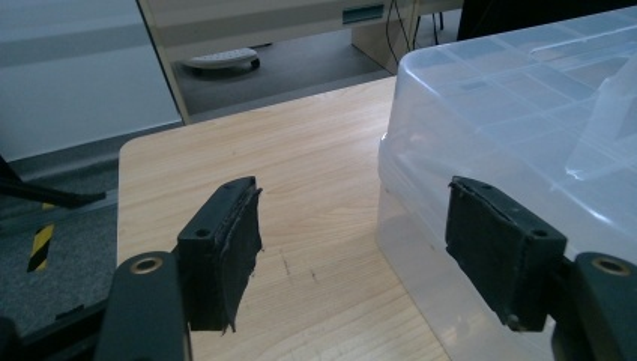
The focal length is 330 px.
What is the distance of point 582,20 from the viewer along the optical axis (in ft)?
0.839

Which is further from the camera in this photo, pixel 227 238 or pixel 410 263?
pixel 410 263

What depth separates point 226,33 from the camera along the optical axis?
132.2cm

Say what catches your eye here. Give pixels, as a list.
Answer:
- box [528,113]

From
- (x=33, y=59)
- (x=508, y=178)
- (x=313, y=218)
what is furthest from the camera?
(x=33, y=59)

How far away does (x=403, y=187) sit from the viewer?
236 millimetres

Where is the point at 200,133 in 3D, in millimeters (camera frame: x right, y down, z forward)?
(-169, -66, 463)

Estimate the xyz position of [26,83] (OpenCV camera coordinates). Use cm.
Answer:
(-102.1, -33.6, 112.9)

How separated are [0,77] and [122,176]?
44.46 inches

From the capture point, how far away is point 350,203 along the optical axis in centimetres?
36.3

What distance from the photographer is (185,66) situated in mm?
1979

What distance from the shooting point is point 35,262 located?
100.6 cm

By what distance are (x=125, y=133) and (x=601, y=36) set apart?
1.538 m

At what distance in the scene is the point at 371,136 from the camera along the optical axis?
0.452 m

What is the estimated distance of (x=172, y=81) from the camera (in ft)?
4.373

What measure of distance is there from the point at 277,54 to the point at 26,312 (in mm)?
1739

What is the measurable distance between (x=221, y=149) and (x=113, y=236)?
34.28 inches

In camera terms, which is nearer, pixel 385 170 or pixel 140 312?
pixel 140 312
